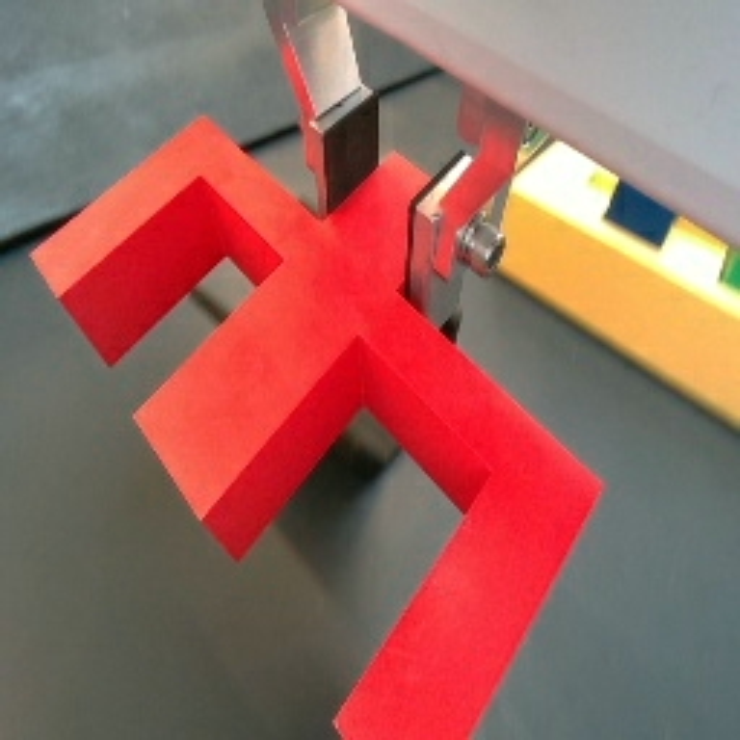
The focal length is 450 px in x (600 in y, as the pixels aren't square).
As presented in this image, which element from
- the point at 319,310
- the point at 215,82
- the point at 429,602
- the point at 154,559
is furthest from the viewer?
the point at 215,82

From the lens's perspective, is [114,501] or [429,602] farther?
[114,501]

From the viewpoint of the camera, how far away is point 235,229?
0.160 meters

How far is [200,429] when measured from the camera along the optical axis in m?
0.117

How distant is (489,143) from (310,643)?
6.12 inches

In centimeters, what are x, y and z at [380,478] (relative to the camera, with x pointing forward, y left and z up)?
(23.3, -0.9, -4.2)

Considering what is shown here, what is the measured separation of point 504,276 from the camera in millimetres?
346

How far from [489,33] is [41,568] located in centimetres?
22.2

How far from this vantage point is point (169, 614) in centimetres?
18.4

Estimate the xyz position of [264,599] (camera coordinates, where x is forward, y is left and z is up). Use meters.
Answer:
(0.192, 0.042, -0.074)

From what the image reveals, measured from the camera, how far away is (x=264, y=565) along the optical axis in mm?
201

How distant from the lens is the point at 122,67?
35.6 centimetres

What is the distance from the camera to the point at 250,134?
416 millimetres

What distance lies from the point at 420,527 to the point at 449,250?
0.128m

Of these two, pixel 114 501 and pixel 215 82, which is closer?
pixel 114 501

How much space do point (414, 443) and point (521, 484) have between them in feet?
0.119

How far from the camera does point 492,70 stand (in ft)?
0.238

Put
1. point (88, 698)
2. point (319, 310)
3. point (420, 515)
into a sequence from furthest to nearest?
point (420, 515) → point (88, 698) → point (319, 310)

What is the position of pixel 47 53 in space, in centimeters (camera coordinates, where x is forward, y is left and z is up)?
(32.6, 22.9, 17.3)

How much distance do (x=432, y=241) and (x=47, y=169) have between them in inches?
12.60

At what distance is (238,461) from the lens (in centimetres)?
11.3

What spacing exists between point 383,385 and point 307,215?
0.050 m

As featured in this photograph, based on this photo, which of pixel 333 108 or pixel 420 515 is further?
pixel 420 515
